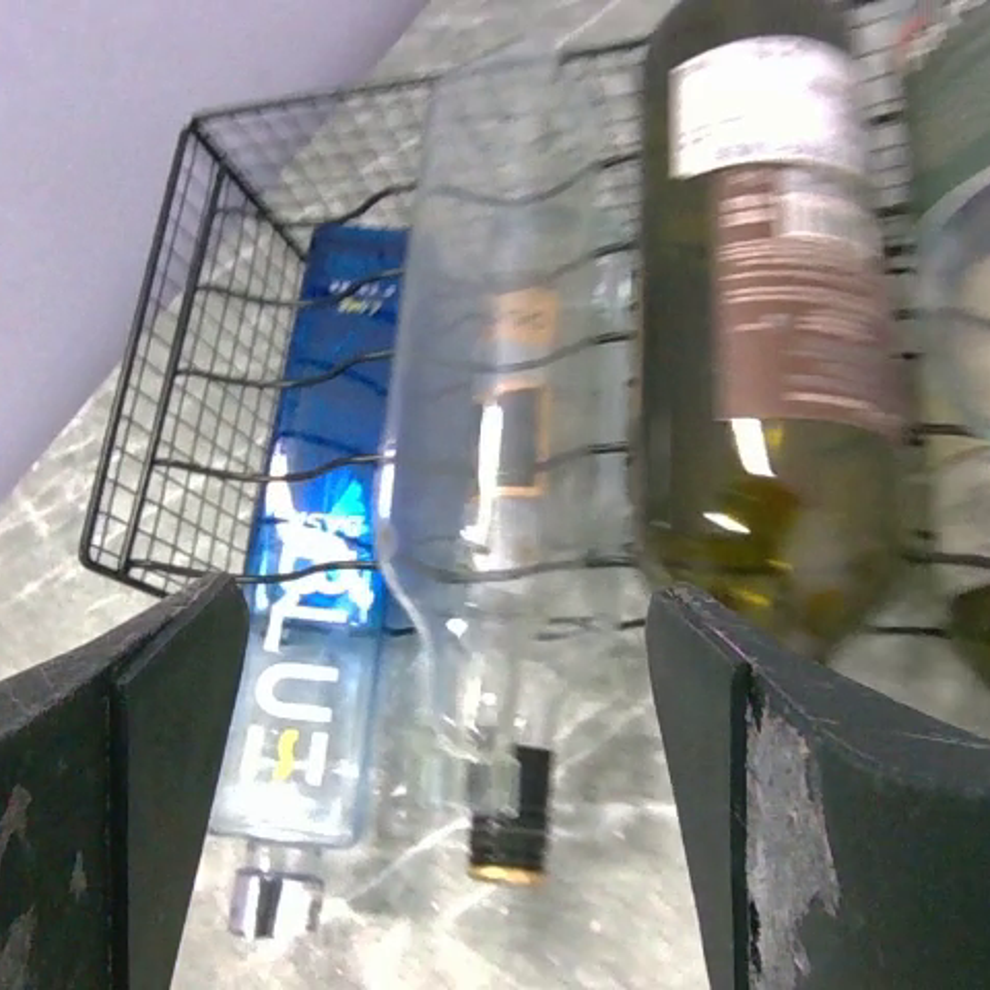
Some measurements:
[request] Would it be wrong to say the blue bottle at pixel (x=298, y=768) is in the left half of the picture?
[reply] no
[request] If I poke the blue bottle at pixel (x=298, y=768) on its right side, will it slide toward the centre of the photo?
[reply] no
